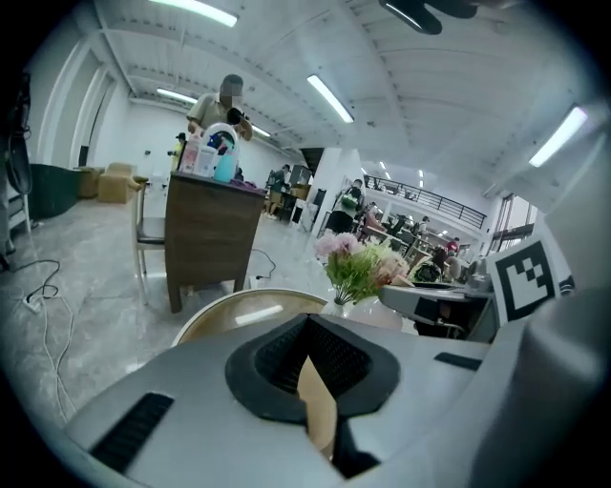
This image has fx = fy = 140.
Operator: How much farther away does the spot at column 233, row 213 sit than the spot at column 380, row 248, in centimeters? Round it.
Robot: 38 centimetres
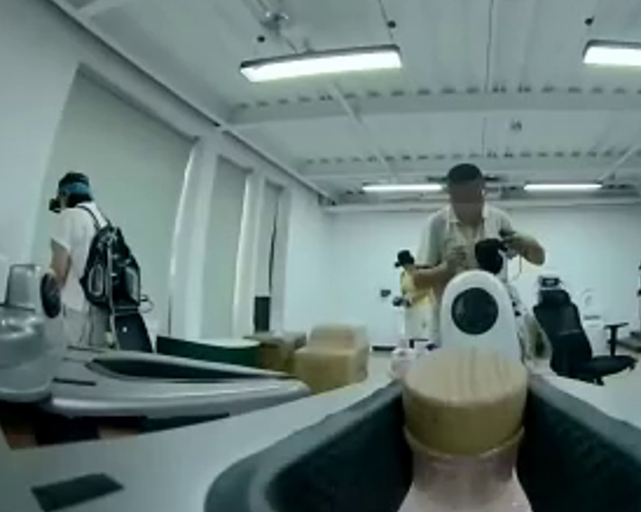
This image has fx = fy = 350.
Operator: How much farther away does the spot at column 150, row 122 sit than the spot at column 363, row 26, in centimeters? Round it.
Robot: 120 centimetres
